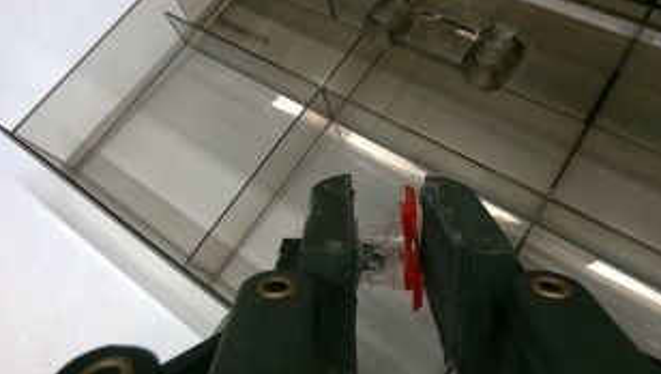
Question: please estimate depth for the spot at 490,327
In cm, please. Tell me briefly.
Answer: Estimated at 7.2 centimetres.

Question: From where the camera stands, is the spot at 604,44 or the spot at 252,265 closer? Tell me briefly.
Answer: Going with the spot at 604,44.

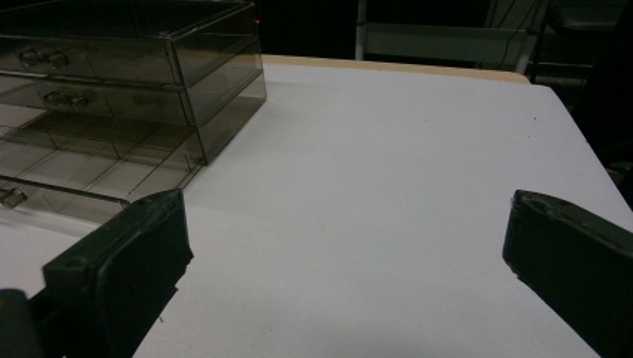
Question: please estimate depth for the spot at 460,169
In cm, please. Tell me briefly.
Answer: Estimated at 26.2 centimetres.

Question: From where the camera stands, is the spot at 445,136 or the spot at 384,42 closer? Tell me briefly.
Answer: Going with the spot at 445,136.

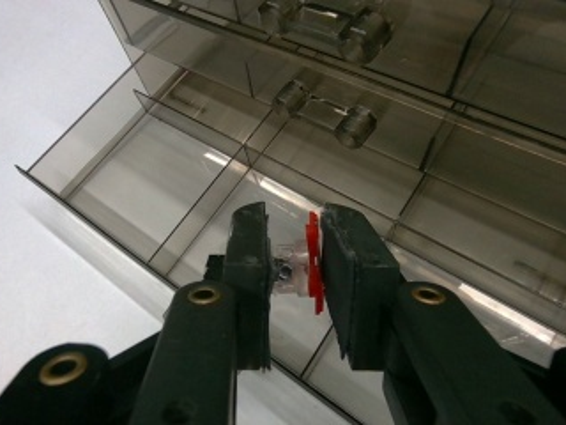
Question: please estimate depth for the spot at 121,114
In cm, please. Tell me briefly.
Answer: Estimated at 19.5 centimetres.

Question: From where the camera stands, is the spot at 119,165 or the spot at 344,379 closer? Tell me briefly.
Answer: Going with the spot at 344,379.

